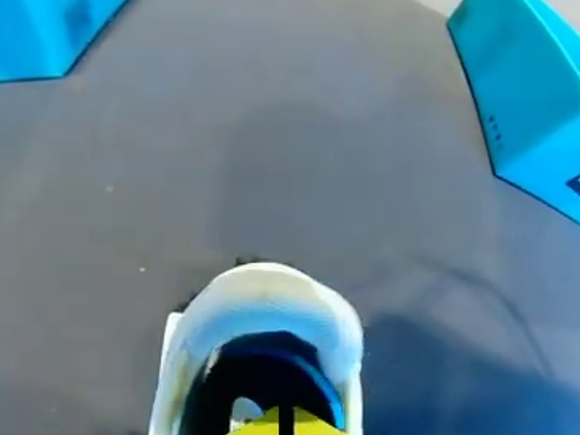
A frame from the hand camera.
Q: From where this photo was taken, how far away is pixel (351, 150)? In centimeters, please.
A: 25.3 cm
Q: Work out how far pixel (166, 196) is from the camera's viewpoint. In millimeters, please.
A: 202 mm
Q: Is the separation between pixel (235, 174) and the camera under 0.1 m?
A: nope
